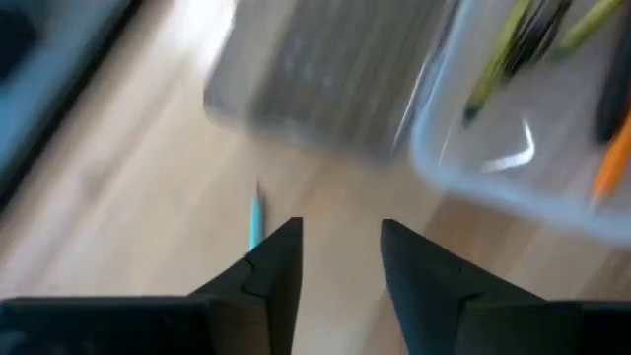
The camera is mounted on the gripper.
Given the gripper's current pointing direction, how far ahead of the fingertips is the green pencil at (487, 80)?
roughly 7.9 cm
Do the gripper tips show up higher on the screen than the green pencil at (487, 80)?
no
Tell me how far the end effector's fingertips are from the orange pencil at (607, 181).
roughly 12.4 cm
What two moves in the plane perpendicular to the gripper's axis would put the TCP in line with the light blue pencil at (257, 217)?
left: 4.9 cm; down: 3.6 cm
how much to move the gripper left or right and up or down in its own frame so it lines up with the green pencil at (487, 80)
right: 7.9 cm; up: 4.8 cm
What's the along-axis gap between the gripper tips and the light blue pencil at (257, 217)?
roughly 8.7 cm
